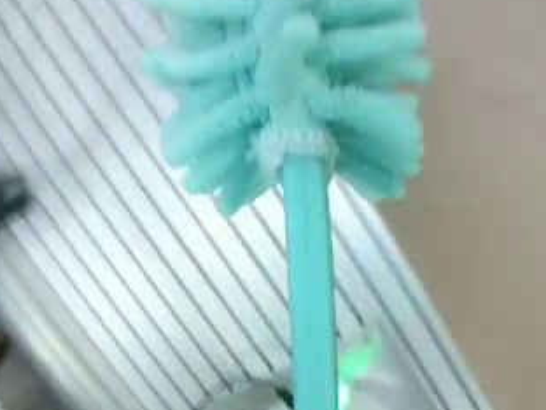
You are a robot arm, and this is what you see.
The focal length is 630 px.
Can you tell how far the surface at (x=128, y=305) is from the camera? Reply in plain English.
The surface at (x=128, y=305) sits about 69.6 centimetres away.
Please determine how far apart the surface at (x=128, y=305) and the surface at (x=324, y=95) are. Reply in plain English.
~61.1 centimetres
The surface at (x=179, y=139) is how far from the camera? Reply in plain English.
14.0 centimetres.
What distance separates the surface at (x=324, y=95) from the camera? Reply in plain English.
Roughly 12.6 centimetres from the viewpoint.
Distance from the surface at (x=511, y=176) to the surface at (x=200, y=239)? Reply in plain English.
I'd say 33.7 centimetres.
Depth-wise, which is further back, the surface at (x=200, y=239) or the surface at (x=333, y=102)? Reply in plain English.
The surface at (x=200, y=239) is farther.
